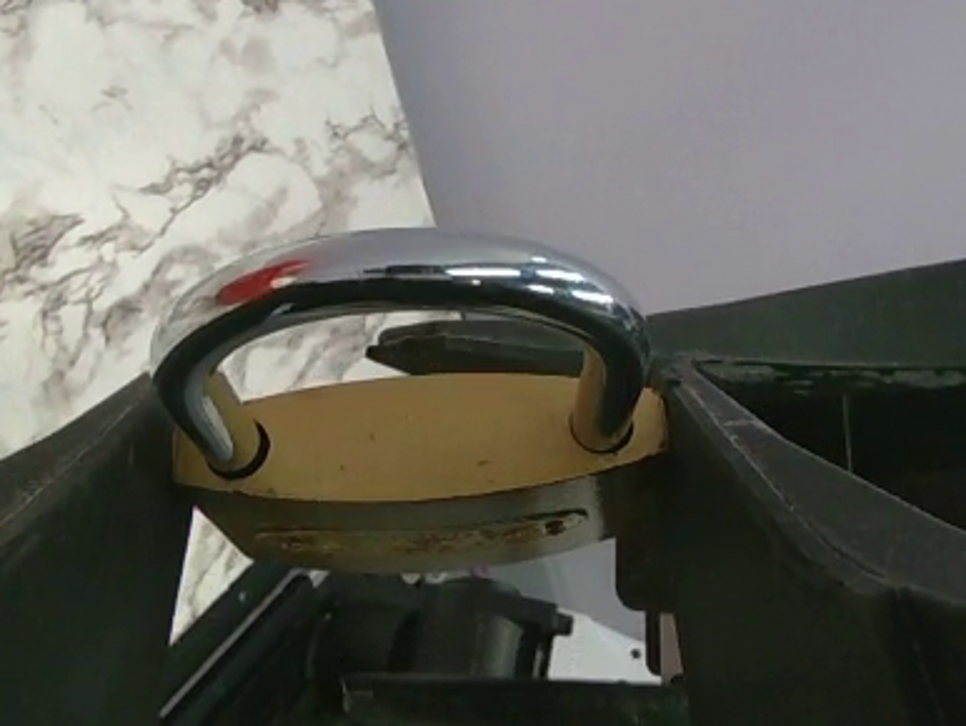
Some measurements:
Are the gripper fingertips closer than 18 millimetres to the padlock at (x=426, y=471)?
No
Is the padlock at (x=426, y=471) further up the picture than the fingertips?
No
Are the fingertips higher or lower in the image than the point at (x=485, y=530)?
Higher
